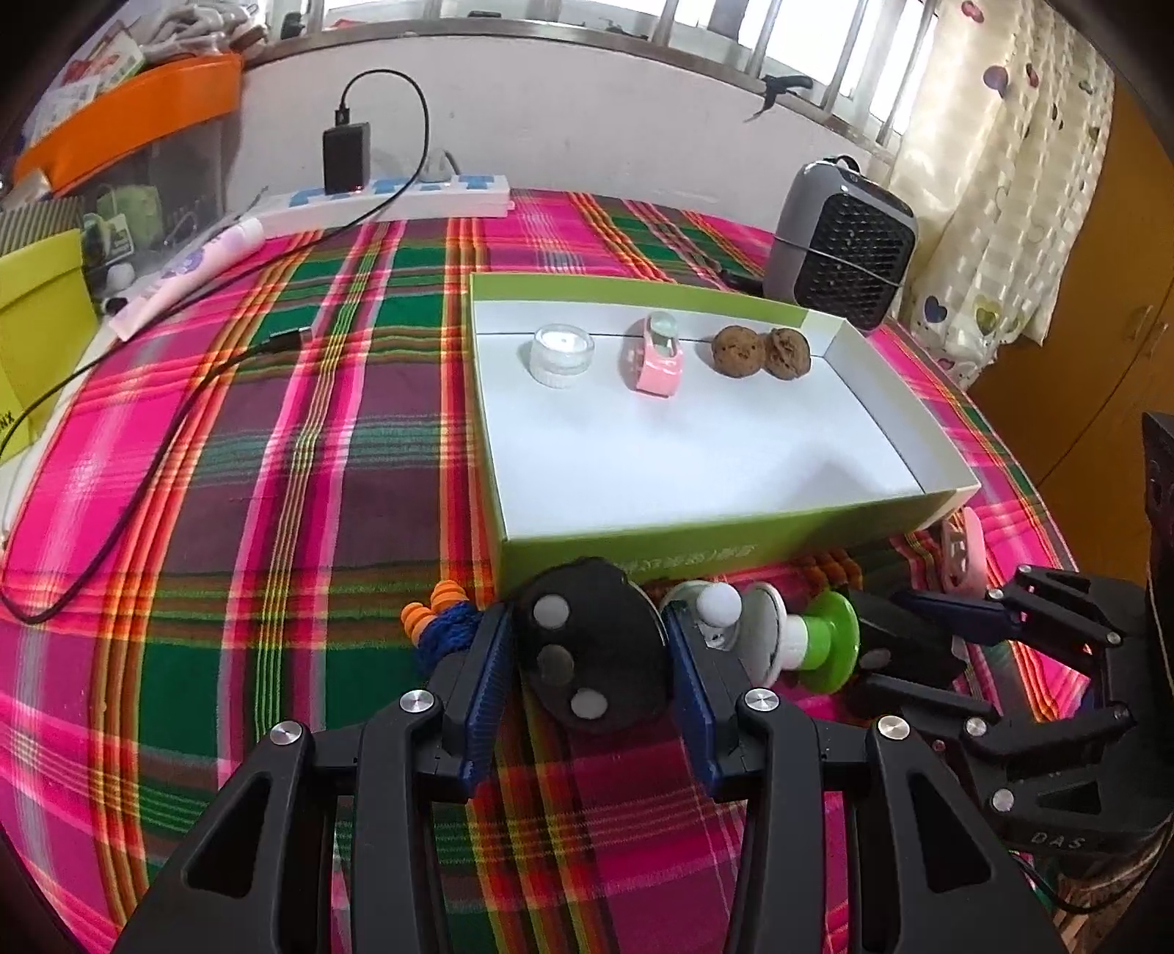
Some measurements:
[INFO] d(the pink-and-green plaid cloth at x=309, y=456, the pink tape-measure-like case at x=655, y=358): 15 centimeters
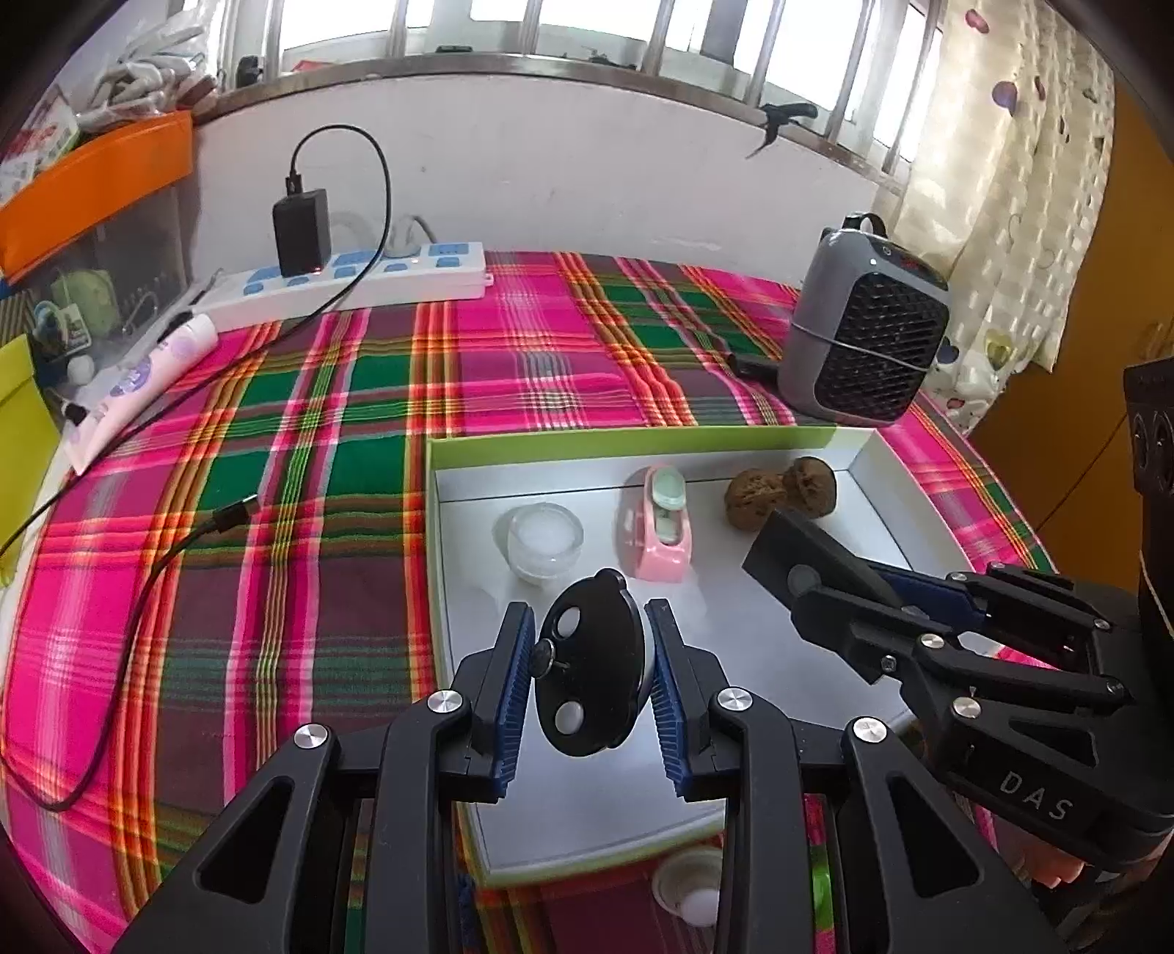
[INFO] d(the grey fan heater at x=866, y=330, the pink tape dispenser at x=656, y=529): 19 centimeters
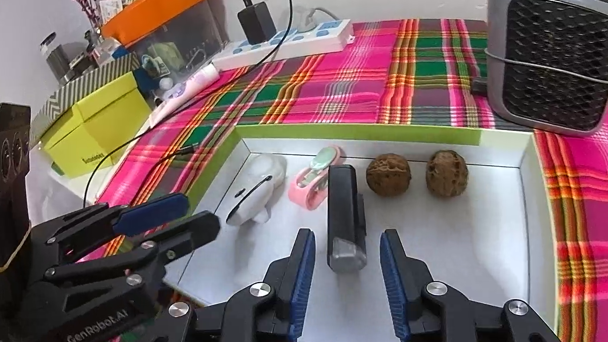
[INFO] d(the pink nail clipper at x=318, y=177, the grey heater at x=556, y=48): 19 centimeters
